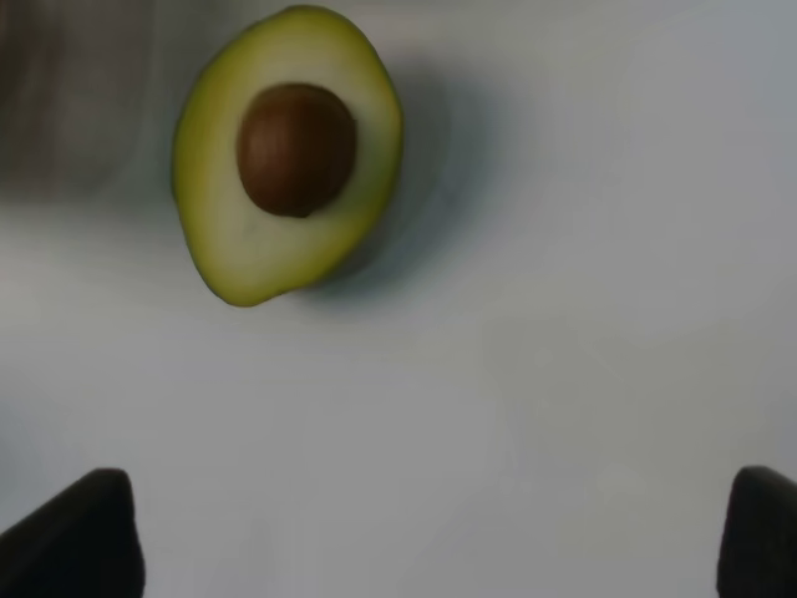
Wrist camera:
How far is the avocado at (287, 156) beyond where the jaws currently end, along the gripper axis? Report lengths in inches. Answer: 4.1
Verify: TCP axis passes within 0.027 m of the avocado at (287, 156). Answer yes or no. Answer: No
